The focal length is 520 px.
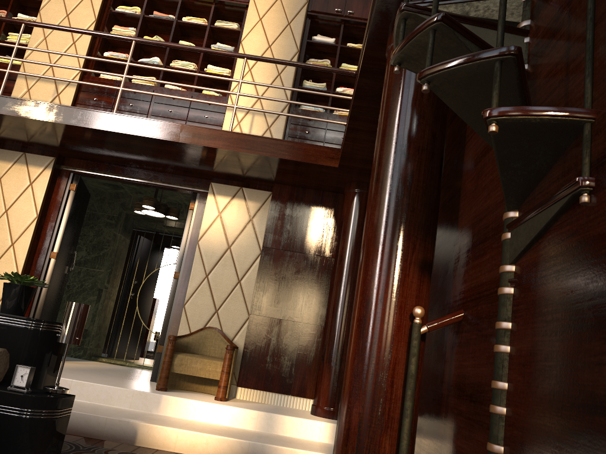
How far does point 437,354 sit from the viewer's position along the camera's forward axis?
2.21 m

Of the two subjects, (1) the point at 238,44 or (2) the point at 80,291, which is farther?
(2) the point at 80,291

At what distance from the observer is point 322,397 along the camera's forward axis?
4.07 meters

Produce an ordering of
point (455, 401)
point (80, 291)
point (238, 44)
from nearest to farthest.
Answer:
point (455, 401)
point (238, 44)
point (80, 291)

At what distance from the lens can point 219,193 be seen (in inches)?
193

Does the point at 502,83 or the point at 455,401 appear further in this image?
the point at 455,401

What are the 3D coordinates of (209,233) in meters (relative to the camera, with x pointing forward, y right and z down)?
(4.82, -0.86, 0.06)

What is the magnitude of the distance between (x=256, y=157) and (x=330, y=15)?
2.14 m

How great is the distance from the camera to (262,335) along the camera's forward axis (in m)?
4.52

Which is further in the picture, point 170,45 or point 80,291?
point 80,291

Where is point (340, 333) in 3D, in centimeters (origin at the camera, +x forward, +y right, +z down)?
(416, 30, 84)

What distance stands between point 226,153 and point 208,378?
189 cm

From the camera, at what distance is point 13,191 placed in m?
4.89

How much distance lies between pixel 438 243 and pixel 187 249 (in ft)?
9.79

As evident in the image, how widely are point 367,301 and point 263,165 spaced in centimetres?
259

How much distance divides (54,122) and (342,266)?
8.62 ft

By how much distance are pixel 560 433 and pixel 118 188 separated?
594 centimetres

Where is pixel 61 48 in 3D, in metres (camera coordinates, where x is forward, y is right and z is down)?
(5.26, -2.42, -1.79)

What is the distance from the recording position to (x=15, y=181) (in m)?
4.91

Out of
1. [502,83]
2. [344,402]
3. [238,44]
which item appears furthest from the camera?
[238,44]

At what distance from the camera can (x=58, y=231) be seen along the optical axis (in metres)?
4.99

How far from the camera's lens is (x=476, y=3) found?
1840 mm

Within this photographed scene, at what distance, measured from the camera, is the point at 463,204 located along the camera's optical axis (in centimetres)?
218
